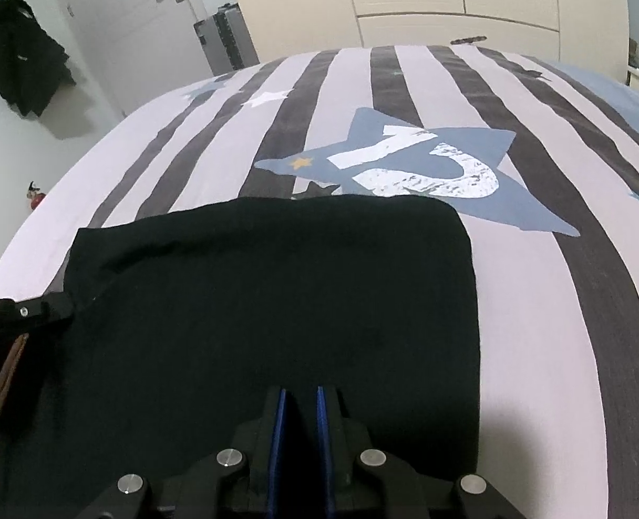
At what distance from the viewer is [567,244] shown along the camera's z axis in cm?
13.9

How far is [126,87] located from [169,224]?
6.790 ft

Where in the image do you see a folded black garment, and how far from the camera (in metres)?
(275, 283), 0.146 metres

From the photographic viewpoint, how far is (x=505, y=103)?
269 mm

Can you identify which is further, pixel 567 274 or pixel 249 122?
pixel 249 122

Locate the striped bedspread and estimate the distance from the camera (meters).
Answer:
(564, 315), 0.114 meters

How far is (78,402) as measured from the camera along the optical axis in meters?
0.12

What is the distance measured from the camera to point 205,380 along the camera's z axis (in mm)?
119

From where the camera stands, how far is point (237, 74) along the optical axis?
21.45 inches

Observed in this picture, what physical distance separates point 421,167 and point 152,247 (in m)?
0.18

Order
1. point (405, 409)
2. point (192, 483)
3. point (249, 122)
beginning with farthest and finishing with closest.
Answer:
point (249, 122), point (405, 409), point (192, 483)

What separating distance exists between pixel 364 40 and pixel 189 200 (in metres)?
1.05

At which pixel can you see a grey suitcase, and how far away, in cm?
(228, 37), 106.0 cm

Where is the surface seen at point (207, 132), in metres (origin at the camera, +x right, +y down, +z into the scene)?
(-0.125, -0.151, 0.341)

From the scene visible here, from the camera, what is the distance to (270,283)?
147 millimetres

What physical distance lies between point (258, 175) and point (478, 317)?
181mm

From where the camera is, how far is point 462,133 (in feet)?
0.76

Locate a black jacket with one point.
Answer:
(23,68)

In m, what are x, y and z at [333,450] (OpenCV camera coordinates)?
(0.004, 0.047, 0.070)

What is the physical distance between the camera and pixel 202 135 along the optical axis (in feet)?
1.11

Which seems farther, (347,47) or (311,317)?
(347,47)
